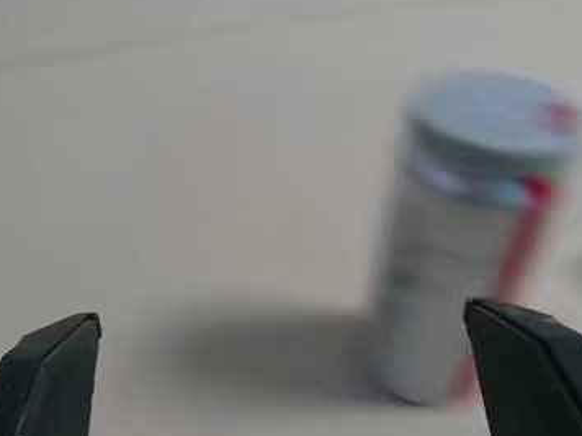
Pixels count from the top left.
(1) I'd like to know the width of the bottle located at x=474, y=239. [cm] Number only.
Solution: 4.5
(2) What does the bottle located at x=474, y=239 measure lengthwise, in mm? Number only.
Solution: 115
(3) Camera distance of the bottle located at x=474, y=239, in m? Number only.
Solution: 0.186
